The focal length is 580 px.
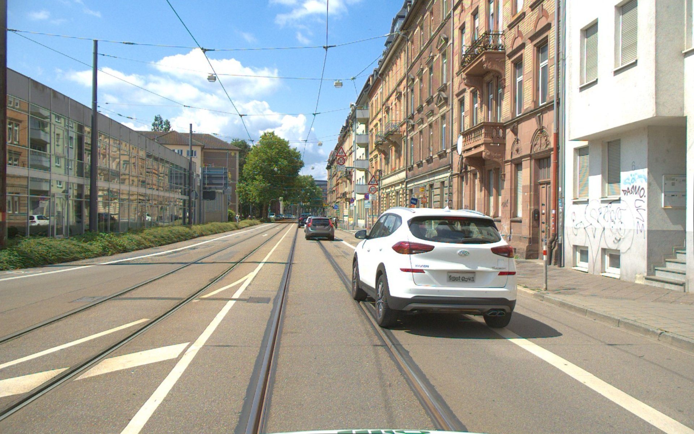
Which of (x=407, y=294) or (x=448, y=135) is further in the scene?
(x=448, y=135)

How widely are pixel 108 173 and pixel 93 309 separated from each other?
1183 inches

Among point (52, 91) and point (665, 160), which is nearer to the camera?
point (665, 160)

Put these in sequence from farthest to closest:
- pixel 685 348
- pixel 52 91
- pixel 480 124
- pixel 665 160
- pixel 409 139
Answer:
pixel 409 139, pixel 52 91, pixel 480 124, pixel 665 160, pixel 685 348

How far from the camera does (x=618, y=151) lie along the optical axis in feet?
48.5

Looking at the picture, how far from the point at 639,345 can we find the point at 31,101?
87.6 feet

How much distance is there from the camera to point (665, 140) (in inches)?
520

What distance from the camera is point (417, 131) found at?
39.5 metres

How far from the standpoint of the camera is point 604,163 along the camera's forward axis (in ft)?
50.0

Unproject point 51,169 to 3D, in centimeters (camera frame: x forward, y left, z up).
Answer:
(2805, 1450, 201)

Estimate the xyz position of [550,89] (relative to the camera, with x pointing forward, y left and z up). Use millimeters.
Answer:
(18544, -6276, 3762)

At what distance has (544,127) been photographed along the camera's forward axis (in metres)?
19.1

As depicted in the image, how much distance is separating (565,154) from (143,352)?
47.4 ft

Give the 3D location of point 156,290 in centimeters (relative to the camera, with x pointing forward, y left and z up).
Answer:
(1138, 382, -144)

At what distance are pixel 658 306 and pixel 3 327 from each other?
395 inches

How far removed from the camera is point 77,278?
45.0 ft

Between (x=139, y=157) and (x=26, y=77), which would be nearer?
(x=26, y=77)

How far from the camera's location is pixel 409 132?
42281 millimetres

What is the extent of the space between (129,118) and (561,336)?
3032 centimetres

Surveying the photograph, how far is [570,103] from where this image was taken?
16992 mm

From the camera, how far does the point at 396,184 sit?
47840mm

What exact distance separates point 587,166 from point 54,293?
13.6 meters

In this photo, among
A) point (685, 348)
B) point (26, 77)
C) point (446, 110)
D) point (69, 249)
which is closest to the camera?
point (685, 348)
